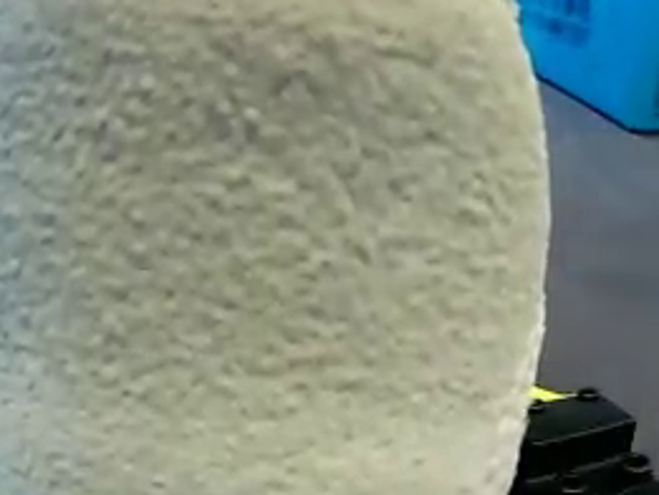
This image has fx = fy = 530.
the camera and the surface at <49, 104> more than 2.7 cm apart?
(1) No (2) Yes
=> (2)
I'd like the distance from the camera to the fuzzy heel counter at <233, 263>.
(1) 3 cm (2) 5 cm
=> (2)
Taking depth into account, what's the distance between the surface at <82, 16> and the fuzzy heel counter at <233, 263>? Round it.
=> 3 cm
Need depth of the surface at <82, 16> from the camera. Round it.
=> 4 cm
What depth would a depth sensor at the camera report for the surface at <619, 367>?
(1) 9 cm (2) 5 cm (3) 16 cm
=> (3)
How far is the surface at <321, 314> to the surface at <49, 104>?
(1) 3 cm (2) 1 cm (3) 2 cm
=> (1)
